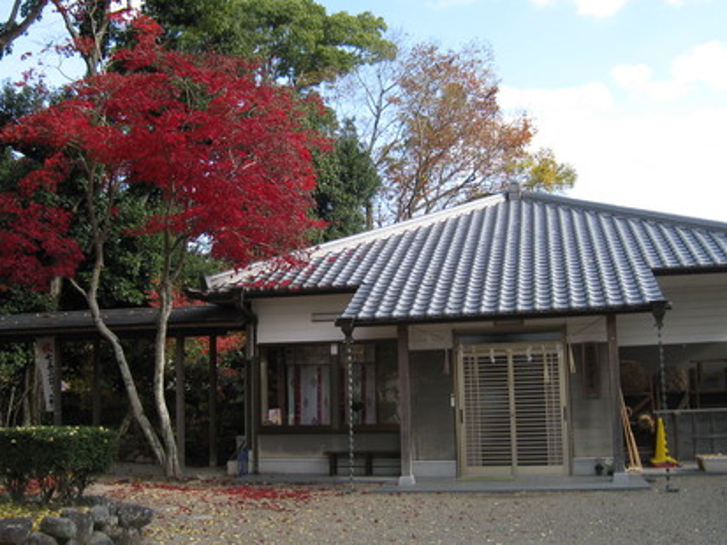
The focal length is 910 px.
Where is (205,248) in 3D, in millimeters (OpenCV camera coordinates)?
(-3855, -582, 22056)

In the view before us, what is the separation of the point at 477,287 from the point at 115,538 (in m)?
7.39

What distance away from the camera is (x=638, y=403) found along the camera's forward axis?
50.2ft

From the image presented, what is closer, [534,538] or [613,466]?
[534,538]

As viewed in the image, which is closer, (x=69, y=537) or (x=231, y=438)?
(x=69, y=537)

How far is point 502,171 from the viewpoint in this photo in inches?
1182

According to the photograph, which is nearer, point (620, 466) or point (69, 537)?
point (69, 537)

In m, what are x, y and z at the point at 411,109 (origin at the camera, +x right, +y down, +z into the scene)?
(1.60, -5.48, 30.34)

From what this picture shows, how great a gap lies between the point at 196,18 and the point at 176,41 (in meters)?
0.78

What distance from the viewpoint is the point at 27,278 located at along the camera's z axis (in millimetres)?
16124

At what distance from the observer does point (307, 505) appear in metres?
11.8

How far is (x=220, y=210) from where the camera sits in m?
14.0

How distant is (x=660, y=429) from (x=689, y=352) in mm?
1978

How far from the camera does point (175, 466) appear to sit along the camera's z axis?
1527cm

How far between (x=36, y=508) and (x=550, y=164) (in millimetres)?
24224

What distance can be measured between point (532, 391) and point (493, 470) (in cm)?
132

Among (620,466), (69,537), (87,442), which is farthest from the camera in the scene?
(620,466)

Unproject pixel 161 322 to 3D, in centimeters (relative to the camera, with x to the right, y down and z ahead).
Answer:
(-332, 82, 1493)

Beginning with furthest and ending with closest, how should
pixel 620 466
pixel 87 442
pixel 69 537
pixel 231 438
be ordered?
pixel 231 438
pixel 620 466
pixel 87 442
pixel 69 537

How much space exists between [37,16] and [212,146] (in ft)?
23.0

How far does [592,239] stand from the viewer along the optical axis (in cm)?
1556

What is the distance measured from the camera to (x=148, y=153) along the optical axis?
13890mm

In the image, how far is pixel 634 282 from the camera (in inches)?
525
